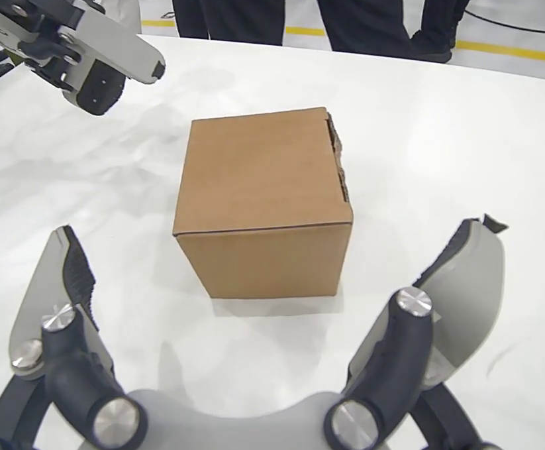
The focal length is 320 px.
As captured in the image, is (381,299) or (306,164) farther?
(381,299)

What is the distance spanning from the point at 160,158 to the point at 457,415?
0.950ft

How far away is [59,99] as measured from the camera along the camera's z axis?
372 millimetres

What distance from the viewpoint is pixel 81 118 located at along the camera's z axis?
13.59 inches

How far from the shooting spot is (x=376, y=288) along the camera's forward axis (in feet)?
0.691

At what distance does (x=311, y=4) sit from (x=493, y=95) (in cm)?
202.7

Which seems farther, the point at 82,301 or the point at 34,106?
the point at 34,106

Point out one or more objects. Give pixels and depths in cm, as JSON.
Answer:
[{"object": "carton", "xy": [266, 201], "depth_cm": 14.9}]

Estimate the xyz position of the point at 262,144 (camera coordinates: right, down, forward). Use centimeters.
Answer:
(-0.6, -4.4, 17.0)

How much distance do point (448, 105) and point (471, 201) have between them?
0.113 meters

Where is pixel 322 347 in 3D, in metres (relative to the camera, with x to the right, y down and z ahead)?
(0.028, 0.071, 0.192)

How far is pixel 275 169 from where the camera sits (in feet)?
0.522

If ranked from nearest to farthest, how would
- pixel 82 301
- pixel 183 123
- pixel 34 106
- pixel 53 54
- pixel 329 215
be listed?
1. pixel 82 301
2. pixel 329 215
3. pixel 53 54
4. pixel 183 123
5. pixel 34 106

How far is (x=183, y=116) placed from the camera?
12.98 inches

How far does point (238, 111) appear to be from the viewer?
328mm

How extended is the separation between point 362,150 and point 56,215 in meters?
0.277

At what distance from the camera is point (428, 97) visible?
30.8 cm

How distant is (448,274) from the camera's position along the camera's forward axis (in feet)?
0.263
